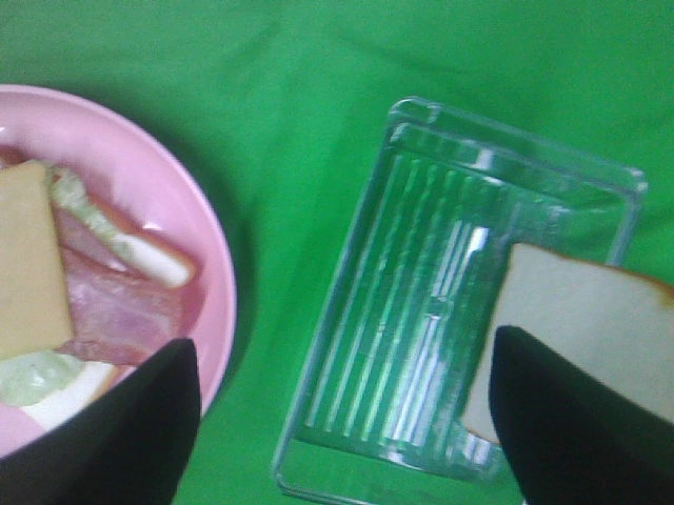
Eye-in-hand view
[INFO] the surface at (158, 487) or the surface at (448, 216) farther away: surface at (448, 216)
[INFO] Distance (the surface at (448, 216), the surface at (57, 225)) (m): 0.205
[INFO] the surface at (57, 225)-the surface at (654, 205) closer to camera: surface at (57, 225)
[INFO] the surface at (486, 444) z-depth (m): 0.314
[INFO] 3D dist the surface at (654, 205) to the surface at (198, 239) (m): 0.268
